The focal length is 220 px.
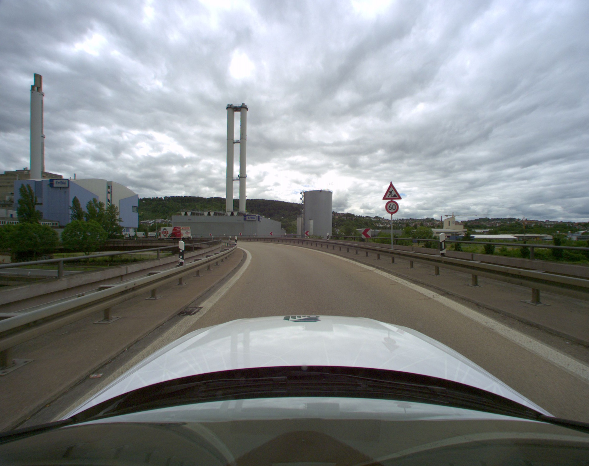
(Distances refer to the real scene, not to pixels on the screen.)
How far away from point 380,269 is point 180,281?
6.83 meters

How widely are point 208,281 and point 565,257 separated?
3952 inches

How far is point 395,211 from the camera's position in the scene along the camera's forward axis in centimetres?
962

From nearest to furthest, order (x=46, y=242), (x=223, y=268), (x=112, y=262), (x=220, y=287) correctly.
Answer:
(x=220, y=287), (x=223, y=268), (x=46, y=242), (x=112, y=262)

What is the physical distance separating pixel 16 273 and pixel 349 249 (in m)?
57.1

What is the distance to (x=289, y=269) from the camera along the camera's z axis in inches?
371

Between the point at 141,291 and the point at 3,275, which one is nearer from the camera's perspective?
the point at 141,291

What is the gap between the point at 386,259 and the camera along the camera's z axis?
34.5 feet

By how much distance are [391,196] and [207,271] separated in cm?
830

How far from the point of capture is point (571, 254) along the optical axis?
64809 millimetres

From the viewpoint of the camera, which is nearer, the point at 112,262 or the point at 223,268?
the point at 223,268

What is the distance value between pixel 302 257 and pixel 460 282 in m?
8.68

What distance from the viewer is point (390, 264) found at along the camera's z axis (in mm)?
9213

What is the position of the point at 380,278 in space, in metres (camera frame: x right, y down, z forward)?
(2.57, 1.44, 6.94)

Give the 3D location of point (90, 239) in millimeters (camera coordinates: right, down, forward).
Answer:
(-44076, 1724, 46680)

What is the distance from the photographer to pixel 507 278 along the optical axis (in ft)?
14.1

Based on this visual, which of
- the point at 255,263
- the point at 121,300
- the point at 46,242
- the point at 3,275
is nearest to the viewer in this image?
the point at 121,300

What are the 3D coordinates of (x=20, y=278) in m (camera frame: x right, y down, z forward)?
(-40.63, 6.79, 32.23)

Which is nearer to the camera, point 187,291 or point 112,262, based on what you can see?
point 187,291

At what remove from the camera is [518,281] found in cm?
409

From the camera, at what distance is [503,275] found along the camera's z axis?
14.4 feet

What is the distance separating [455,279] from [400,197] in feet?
14.5

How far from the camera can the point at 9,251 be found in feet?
154
